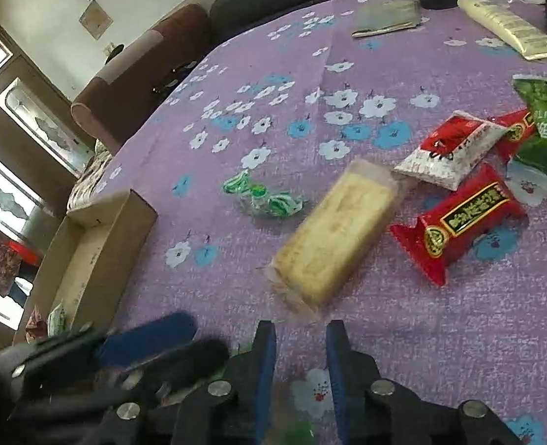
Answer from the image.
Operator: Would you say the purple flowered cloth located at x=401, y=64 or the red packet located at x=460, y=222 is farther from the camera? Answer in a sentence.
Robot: In terms of distance to the camera, between the purple flowered cloth located at x=401, y=64 and the red packet located at x=460, y=222 the larger belongs to the purple flowered cloth.
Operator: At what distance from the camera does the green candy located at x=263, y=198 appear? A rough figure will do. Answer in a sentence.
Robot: The distance between the camera and the green candy located at x=263, y=198 comes out to 7 in.
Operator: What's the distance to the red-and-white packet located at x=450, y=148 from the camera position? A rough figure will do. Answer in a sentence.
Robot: The depth of the red-and-white packet located at x=450, y=148 is 5 in.
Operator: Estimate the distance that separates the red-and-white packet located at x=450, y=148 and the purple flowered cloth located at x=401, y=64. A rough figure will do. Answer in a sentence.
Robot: As the crow flies, the red-and-white packet located at x=450, y=148 to the purple flowered cloth located at x=401, y=64 is 5 in.
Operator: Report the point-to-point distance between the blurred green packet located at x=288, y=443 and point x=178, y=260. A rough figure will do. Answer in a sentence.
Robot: The vector from the blurred green packet located at x=288, y=443 to point x=178, y=260 has a length of 6 in.
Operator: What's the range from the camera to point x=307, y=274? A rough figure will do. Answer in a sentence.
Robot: Point x=307, y=274 appears at a camera distance of 6 in.
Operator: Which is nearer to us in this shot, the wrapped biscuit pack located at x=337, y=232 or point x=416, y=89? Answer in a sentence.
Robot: Depth-wise, of the wrapped biscuit pack located at x=337, y=232 and point x=416, y=89, the nearer is the wrapped biscuit pack located at x=337, y=232.
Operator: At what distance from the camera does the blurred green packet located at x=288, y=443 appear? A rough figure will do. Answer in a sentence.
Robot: Relative to the camera, the blurred green packet located at x=288, y=443 sits at a depth of 4 in.
